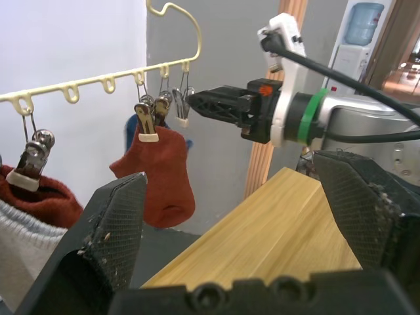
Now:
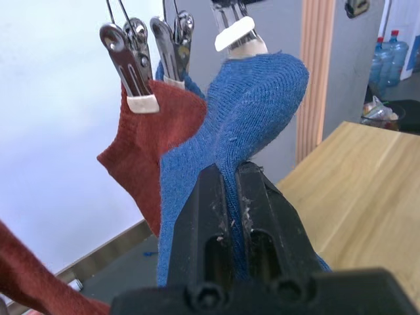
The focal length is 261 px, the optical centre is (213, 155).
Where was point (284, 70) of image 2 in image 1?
moved
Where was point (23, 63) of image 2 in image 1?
out of view
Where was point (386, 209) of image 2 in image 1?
[303, 242]
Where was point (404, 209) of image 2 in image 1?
[315, 242]
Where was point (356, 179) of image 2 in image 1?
[286, 216]
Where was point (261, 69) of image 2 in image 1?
moved
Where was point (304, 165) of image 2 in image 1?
[250, 199]
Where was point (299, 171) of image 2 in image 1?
[246, 204]
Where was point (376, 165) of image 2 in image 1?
[302, 207]
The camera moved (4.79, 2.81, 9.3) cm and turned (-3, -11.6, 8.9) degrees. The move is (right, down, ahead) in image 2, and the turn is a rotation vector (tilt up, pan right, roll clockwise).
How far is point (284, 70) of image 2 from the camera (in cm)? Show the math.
In image 1: it moved, so can't triangulate
Depth by eye ≈ 10.8 cm
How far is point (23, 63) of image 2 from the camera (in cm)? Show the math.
In image 1: out of view, so can't triangulate
Depth by eye ≈ 71.3 cm
